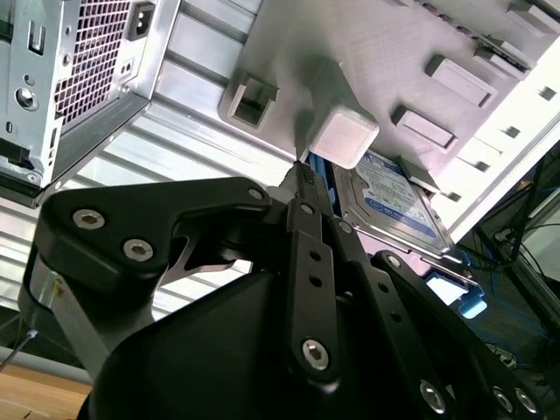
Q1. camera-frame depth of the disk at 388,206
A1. 23.6 cm.

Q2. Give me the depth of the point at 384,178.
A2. 27.5 cm.

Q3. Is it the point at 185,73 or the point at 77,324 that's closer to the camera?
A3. The point at 77,324.

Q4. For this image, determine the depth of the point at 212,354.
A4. 6.2 cm.

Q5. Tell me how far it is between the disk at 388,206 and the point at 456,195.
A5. 16.5 cm.

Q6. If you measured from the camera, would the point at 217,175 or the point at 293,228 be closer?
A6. The point at 293,228.

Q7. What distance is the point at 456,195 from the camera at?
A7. 35.8 cm.

